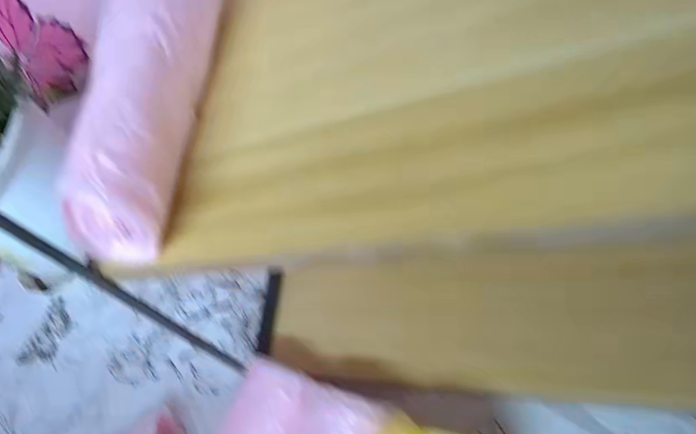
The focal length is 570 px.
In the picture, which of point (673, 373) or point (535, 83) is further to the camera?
point (673, 373)

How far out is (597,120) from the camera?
18.8 centimetres

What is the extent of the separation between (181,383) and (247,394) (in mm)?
103

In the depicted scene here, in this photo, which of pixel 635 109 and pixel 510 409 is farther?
pixel 510 409

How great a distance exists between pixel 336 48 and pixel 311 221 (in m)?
0.07

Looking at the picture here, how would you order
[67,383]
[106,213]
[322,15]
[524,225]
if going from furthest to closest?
1. [67,383]
2. [322,15]
3. [106,213]
4. [524,225]

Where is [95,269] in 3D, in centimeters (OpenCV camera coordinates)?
(-11.8, 2.2, 24.9)

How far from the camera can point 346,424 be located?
306mm

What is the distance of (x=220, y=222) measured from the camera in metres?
0.23

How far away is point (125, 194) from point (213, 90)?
3.32 inches

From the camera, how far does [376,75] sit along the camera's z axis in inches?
9.09

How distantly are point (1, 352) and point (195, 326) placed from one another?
0.27m

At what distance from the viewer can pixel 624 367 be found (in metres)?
0.31

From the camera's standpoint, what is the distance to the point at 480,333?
1.128 ft

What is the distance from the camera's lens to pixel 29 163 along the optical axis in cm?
44.3

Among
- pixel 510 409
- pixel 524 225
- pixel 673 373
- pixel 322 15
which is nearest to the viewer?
pixel 524 225

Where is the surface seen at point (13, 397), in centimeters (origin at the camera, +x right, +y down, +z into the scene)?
(-32.8, 16.6, 48.9)

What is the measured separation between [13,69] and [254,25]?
0.30m

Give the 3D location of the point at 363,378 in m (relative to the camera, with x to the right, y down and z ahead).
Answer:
(0.007, 0.092, 0.356)

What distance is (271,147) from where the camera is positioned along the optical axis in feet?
0.78

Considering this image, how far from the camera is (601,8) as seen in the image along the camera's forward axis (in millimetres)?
204

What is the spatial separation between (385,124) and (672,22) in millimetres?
77
